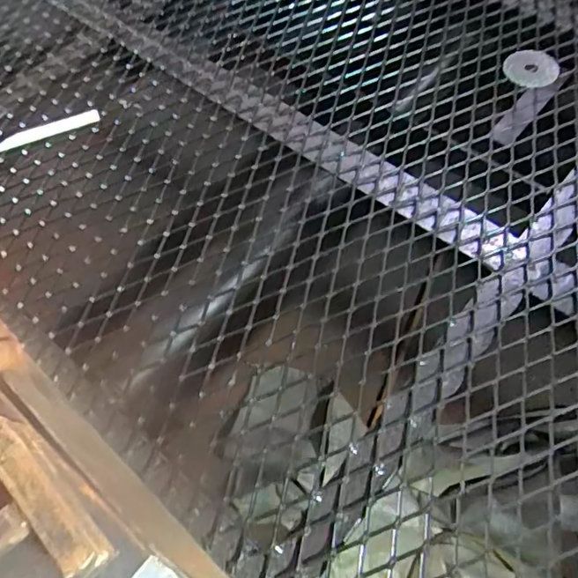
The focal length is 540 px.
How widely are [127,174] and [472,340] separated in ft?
1.345

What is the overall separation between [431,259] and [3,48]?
638 millimetres

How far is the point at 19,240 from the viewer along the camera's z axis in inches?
22.55

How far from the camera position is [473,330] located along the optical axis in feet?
1.622

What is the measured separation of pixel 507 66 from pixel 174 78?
0.418 m

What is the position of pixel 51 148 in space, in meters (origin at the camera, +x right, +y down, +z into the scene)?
(-0.279, -0.165, 0.633)

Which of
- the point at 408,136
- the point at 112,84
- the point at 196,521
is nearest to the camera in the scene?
the point at 196,521

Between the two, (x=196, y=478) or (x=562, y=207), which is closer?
(x=196, y=478)

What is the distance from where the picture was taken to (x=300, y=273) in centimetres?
53.2

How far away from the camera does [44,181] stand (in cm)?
61.1

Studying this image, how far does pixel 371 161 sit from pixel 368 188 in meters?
0.039

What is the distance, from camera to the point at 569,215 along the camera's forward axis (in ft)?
1.822

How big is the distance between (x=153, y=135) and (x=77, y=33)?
23.3cm

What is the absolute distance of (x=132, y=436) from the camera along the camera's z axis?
469mm

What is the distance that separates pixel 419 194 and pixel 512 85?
20.3cm

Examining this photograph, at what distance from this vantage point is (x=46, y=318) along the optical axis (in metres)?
0.528

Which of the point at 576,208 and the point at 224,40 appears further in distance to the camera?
the point at 224,40

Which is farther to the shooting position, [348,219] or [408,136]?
[408,136]

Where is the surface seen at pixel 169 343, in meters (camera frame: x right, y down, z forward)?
(-0.113, 0.051, 0.511)

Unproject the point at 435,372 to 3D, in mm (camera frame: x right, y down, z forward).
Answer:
(130, 74, 477)

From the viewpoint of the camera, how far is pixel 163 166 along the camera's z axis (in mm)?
611

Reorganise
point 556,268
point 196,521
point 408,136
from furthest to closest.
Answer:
point 408,136 > point 556,268 > point 196,521

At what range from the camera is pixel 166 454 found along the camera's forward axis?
461mm
